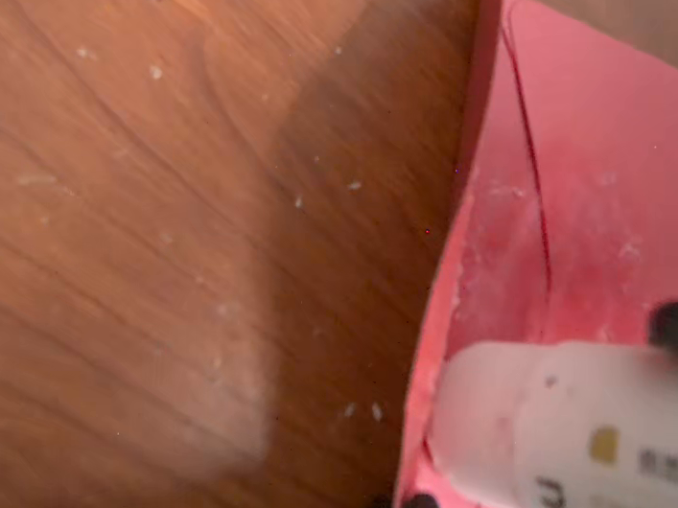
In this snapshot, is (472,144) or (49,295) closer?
(49,295)

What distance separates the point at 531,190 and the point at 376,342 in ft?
0.127

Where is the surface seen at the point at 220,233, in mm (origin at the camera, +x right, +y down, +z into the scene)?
(-17, -3, 96)

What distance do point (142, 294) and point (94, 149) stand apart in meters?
0.020

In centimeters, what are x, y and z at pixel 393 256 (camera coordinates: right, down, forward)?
(0.9, 0.0, 10.7)

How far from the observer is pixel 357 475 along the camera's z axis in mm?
104

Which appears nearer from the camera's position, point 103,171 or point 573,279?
point 103,171

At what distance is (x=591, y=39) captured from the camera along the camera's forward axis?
0.123 m

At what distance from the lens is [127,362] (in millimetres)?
92

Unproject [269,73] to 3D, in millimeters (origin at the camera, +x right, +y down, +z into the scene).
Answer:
(-10, -27, 99)

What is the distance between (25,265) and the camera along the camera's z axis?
8.7 centimetres

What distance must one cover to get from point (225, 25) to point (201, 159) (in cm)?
2.0

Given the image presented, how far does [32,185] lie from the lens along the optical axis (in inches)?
3.44

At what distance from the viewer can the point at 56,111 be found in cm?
8.8

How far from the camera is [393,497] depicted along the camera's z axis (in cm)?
9.7

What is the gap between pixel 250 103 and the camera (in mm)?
98

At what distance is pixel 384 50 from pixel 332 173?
0.074 ft

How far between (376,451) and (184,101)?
2.27 inches

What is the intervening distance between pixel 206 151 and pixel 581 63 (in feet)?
0.247

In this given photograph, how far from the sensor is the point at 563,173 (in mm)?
118
